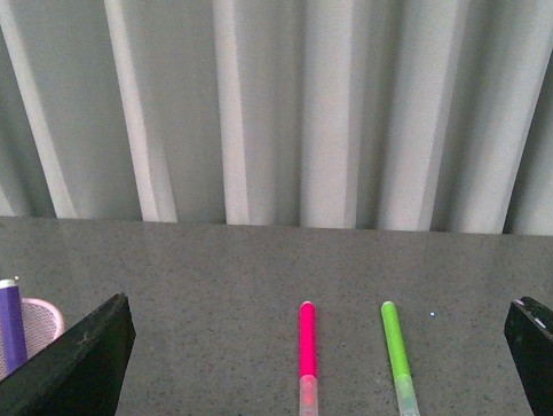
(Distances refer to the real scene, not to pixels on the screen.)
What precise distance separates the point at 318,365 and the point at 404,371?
79 millimetres

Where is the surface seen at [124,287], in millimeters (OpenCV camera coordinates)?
(-181, 94, 540)

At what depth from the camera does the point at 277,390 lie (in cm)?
41.0

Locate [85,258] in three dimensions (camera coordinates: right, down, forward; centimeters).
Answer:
(-24.9, 6.6, 59.2)

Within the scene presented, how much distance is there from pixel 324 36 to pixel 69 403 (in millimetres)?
516

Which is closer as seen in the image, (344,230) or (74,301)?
(74,301)

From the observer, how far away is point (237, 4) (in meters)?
0.503

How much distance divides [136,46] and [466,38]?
38.5 cm

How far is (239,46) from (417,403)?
1.359 feet

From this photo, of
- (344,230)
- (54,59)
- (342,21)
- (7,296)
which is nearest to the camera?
(7,296)

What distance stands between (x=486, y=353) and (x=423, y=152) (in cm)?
25.8

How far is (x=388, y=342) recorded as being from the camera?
0.447m

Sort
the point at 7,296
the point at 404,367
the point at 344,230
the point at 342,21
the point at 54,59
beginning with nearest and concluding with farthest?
the point at 7,296, the point at 404,367, the point at 342,21, the point at 54,59, the point at 344,230

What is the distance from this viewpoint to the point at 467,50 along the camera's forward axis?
548 millimetres

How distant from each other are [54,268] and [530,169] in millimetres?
635

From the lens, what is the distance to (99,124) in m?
0.633

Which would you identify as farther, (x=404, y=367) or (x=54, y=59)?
(x=54, y=59)

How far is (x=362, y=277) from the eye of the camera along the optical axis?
1.804ft

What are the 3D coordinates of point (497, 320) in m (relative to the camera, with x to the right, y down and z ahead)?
(0.235, 0.119, 0.483)

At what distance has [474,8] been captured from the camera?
51.8cm

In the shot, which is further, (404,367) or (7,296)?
(404,367)

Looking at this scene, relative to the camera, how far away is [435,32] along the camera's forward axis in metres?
0.513

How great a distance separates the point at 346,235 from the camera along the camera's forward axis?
63.4 cm
